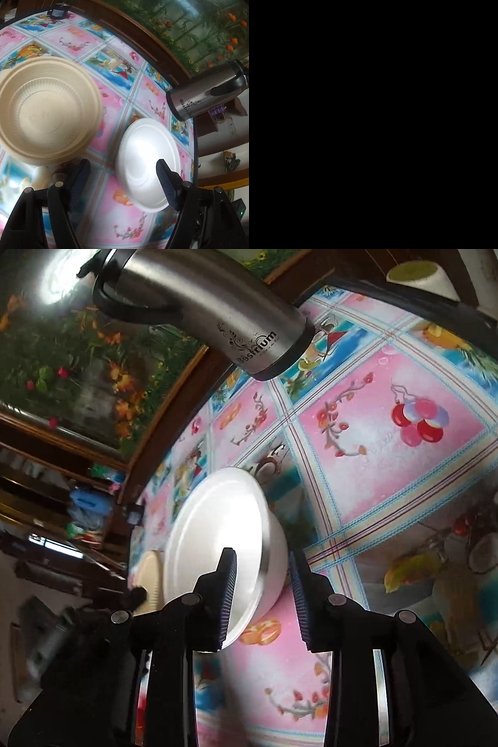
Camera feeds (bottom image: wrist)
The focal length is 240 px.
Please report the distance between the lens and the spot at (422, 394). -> about 12.3 cm
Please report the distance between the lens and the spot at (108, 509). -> about 156.5 cm
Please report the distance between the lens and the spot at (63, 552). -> about 314.7 cm
